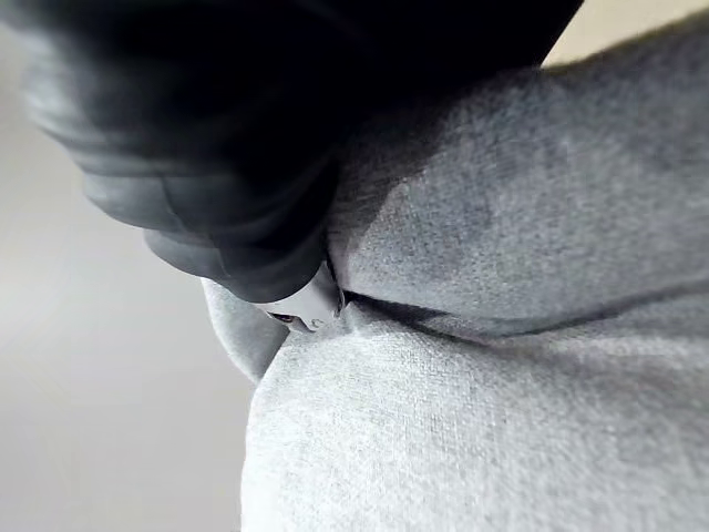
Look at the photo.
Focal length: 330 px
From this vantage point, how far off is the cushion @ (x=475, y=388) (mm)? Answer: 81 millimetres
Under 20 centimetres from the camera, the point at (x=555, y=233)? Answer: yes
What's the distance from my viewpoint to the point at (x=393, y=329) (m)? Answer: 0.096 metres
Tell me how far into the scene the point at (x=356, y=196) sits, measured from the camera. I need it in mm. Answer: 76 millimetres
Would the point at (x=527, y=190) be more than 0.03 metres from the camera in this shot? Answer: yes
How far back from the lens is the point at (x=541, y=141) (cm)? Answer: 7.1 centimetres
